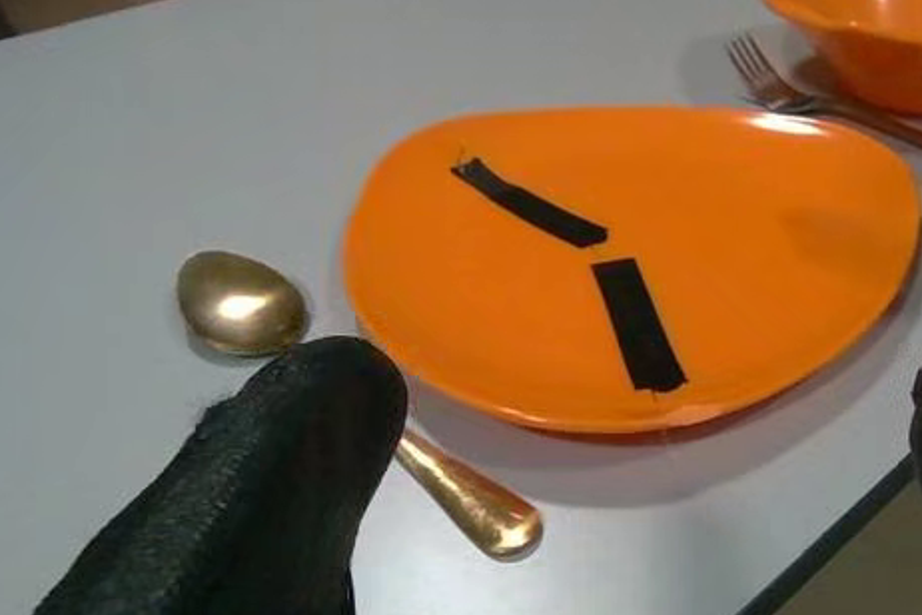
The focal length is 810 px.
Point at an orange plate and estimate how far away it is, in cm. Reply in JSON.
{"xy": [771, 230], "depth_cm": 32.6}
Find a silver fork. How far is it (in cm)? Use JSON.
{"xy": [771, 90], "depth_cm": 42.1}
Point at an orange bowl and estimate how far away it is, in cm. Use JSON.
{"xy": [887, 6], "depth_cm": 46.3}
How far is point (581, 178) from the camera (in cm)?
36.6
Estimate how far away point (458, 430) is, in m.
0.258
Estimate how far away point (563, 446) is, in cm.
25.0
